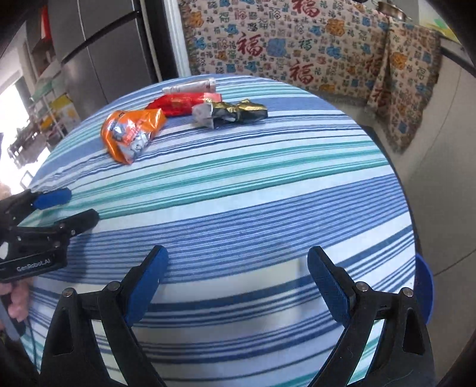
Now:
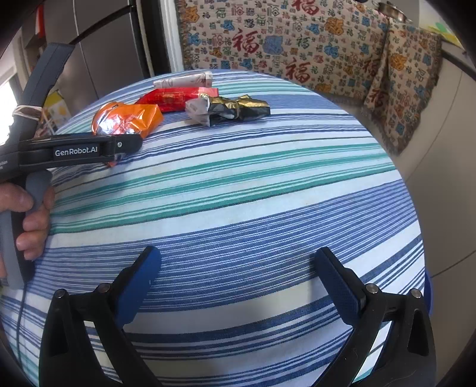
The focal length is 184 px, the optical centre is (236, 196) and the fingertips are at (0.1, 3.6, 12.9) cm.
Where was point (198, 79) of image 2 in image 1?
[203, 86]
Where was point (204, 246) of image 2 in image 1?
[207, 228]
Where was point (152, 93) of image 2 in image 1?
[161, 98]
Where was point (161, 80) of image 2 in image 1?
[169, 86]
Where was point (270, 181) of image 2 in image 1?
[265, 175]
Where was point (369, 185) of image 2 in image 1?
[359, 178]
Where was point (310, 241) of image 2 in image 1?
[298, 226]
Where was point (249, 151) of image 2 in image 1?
[248, 150]
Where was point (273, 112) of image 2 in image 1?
[272, 115]
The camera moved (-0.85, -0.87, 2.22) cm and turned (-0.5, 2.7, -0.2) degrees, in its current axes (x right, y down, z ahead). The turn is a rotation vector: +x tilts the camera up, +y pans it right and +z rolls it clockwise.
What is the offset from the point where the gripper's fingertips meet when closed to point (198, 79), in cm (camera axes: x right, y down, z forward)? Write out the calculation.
Match in image 1: (203, 86)
Lens distortion: too large to triangulate
Estimated depth ≈ 19.9 cm
Right of the camera ≈ -4.9 cm
Down from the camera ≈ -15.0 cm
From the fingertips = (right, down, depth) − fingertips = (-4.9, -15.0, 19.9) − (0.1, 3.6, 12.9) = (-5.0, -18.6, 7.0) cm
Would the fingertips close on that exact spot? no
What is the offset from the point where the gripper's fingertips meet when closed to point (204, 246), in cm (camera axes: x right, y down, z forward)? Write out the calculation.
Match in image 1: (207, 228)
Lens distortion: small
Corrected for the turn = (207, 228) rotated by (0.5, -2.7, 0.2) degrees = (198, 226)
Parallax in y = 226 − 246 = -20 px
Pixels from centre = 226 − 196 = 30 px
Depth = (focal length × move down − pixels from centre × move ahead) ÷ parallax = (184 × (-0.87) − 30 × 2.22) ÷ (-20) = (-160.08 − 66.6) ÷ (-20) = -226.68 ÷ (-20) = 11.3 cm
Right of the camera = (x − centre x) × depth ÷ focal length = (204 − 236) × 11.3 ÷ 184 = -2.0 cm
Down from the camera = (y − centre y) × depth ÷ focal length = (246 − 196) × 11.3 ÷ 184 = 3.1 cm
From the fingertips = (right, down, depth) − fingertips = (-2.0, 3.1, 11.3) − (0.1, 3.6, 12.9) = (-2.1, -0.5, -1.6) cm
Would the fingertips close on that exact spot? maybe
